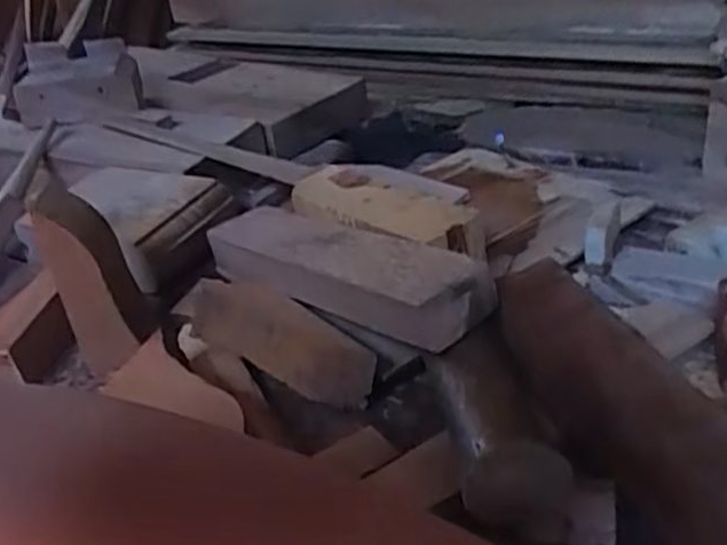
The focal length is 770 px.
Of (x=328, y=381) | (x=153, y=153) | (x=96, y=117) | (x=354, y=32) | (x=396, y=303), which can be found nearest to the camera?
(x=396, y=303)

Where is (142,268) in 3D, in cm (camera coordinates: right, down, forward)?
(-12.5, -0.2, 43.1)

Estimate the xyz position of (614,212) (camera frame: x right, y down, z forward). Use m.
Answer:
(0.131, -0.032, 0.404)

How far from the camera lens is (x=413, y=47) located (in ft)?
3.65

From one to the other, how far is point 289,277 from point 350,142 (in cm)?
31.3

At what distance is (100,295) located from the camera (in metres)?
0.37

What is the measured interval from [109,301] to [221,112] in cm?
27.3

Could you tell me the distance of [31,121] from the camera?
0.62 m

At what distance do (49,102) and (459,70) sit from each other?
2.137 feet

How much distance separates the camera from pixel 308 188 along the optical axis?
43.6 centimetres

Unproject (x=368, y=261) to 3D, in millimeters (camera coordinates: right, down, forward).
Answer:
(2, -5, 351)

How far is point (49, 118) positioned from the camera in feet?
1.99

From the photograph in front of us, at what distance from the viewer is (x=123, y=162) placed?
544 millimetres

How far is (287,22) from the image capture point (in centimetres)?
112.9

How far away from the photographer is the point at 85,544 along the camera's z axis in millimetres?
181

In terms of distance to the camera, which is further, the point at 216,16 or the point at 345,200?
the point at 216,16

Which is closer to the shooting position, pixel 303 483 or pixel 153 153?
pixel 303 483

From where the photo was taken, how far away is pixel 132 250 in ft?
1.38

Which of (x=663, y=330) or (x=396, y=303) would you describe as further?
(x=663, y=330)

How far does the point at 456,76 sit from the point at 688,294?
2.578 ft

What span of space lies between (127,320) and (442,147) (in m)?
0.33

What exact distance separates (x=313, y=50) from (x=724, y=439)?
106.1 cm

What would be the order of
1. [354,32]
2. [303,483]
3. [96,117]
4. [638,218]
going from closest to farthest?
[303,483] < [638,218] < [96,117] < [354,32]
